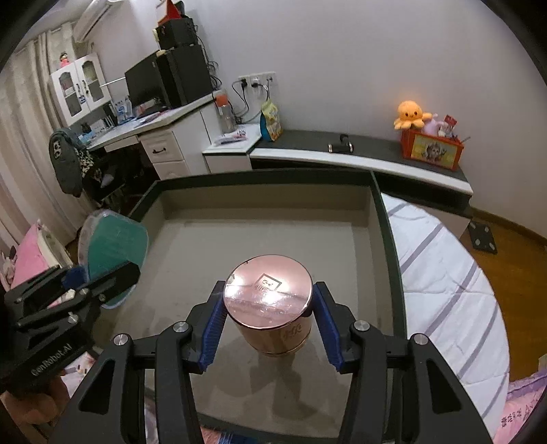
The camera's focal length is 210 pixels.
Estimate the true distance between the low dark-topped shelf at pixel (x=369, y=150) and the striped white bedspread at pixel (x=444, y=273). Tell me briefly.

Straight line: 941 mm.

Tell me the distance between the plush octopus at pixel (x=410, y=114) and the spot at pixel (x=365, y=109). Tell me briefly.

About 287 mm.

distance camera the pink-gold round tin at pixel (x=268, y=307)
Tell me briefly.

The depth is 91 mm.

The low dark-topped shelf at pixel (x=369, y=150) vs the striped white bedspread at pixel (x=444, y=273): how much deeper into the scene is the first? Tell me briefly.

The low dark-topped shelf at pixel (x=369, y=150) is farther by 755 mm.

